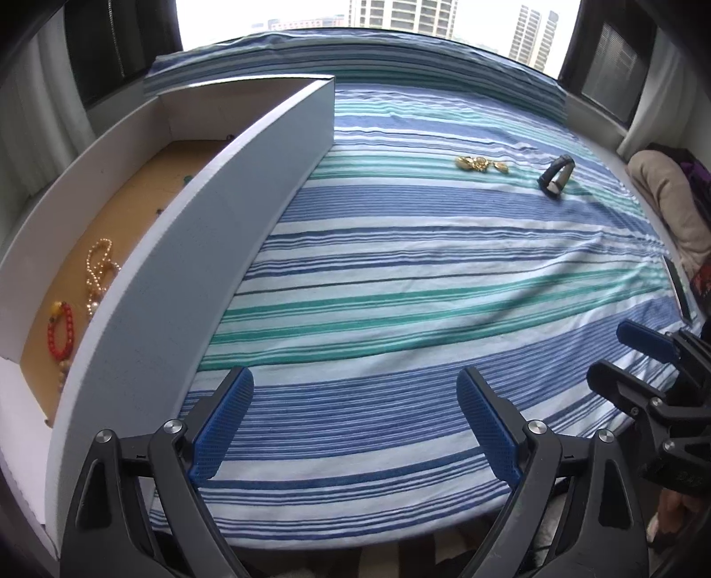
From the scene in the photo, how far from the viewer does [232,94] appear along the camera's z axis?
0.27 m

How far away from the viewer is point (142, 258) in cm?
10.6

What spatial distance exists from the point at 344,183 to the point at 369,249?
99 mm

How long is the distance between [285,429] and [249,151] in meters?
0.19

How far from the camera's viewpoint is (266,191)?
8.34 inches

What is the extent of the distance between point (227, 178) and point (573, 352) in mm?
320

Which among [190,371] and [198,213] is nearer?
[198,213]

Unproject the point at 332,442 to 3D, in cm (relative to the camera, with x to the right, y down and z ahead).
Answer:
(-1.3, 9.5, 15.9)

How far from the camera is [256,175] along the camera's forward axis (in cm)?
18.6

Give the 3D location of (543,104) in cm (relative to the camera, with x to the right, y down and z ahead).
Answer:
(56.9, -56.7, 51.4)

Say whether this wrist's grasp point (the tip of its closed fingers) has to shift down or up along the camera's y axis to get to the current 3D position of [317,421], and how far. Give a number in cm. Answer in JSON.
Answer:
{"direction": "down", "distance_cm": 4.8}

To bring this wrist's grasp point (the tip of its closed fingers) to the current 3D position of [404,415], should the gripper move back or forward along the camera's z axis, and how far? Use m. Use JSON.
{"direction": "forward", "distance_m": 0.039}

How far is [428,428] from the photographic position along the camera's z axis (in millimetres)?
165

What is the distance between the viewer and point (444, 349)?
0.20 meters

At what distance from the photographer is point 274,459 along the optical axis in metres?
0.15

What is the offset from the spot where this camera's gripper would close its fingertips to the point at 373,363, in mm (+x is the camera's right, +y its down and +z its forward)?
(15, 13, 57)

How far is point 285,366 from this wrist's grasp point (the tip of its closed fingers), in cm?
7.2

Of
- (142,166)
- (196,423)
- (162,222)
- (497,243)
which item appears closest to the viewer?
(196,423)

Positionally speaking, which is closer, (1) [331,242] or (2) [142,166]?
(1) [331,242]

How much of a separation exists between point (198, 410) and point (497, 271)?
25.6 cm

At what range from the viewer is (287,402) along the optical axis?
17.0 cm

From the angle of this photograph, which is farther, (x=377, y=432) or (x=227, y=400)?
(x=377, y=432)

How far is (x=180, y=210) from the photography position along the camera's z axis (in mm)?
123

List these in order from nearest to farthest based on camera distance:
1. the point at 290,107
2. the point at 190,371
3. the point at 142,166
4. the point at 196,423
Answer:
the point at 196,423 < the point at 190,371 < the point at 290,107 < the point at 142,166

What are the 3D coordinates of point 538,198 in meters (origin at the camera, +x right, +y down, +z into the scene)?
(0.263, -0.136, 0.305)

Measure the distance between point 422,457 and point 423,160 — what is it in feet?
1.09

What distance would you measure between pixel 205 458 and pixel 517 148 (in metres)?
0.57
